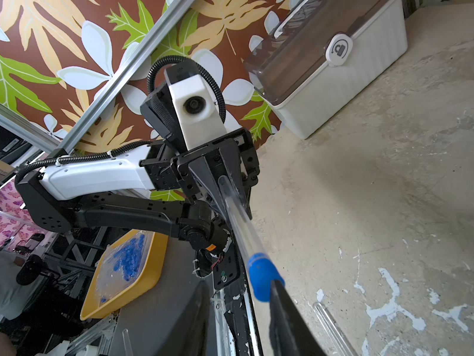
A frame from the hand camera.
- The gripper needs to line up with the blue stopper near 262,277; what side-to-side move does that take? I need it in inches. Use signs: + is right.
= +0.5
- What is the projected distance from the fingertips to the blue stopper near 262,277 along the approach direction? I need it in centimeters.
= 0.5
